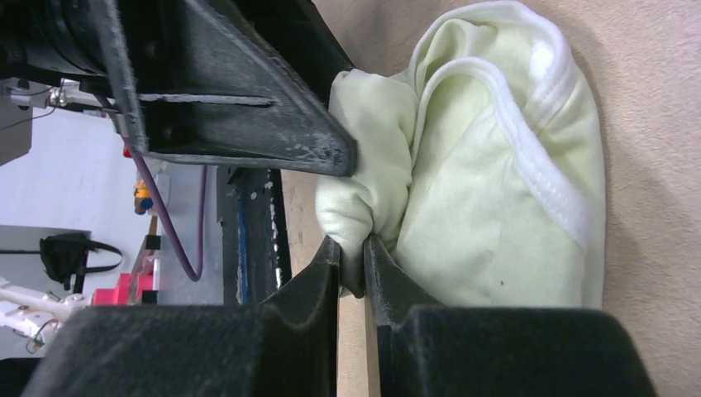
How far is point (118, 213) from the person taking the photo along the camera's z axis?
8.524 feet

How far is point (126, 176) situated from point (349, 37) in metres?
2.994

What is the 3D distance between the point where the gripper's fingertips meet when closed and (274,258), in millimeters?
123

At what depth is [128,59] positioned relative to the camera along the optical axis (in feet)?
0.394

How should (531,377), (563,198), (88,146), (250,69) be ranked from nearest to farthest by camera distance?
1. (531,377)
2. (563,198)
3. (250,69)
4. (88,146)

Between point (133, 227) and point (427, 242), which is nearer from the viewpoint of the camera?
point (427, 242)

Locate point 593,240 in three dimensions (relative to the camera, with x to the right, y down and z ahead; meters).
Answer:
(0.061, 0.009, 0.092)

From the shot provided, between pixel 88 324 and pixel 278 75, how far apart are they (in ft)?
0.332

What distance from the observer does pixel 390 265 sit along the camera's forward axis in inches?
4.17

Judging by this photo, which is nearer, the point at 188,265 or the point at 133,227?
the point at 188,265

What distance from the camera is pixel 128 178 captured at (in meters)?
2.662

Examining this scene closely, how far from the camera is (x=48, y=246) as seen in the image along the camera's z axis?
232.2cm

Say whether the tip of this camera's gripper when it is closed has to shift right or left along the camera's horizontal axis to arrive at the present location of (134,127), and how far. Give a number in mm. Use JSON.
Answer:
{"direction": "left", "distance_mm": 81}

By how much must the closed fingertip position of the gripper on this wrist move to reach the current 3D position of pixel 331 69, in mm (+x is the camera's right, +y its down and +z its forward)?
(-9, -74, 7)

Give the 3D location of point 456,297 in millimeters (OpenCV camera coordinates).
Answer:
(32, 30, 115)

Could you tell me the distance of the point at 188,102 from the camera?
13.7 centimetres

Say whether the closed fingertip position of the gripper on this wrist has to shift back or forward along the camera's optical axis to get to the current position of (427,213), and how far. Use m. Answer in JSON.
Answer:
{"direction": "back", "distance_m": 0.024}

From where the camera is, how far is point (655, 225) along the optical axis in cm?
8.4

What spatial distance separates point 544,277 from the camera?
95 mm

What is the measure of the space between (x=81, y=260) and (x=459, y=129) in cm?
300.4

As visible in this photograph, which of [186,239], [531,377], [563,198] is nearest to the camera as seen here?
[531,377]

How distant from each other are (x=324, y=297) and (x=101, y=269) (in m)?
2.991

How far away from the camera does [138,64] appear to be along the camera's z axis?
0.403ft

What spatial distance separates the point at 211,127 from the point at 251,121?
0.79 inches

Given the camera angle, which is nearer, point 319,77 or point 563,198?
point 563,198

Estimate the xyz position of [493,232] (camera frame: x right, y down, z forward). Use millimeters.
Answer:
(41, 8, 108)

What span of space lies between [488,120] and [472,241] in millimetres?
38
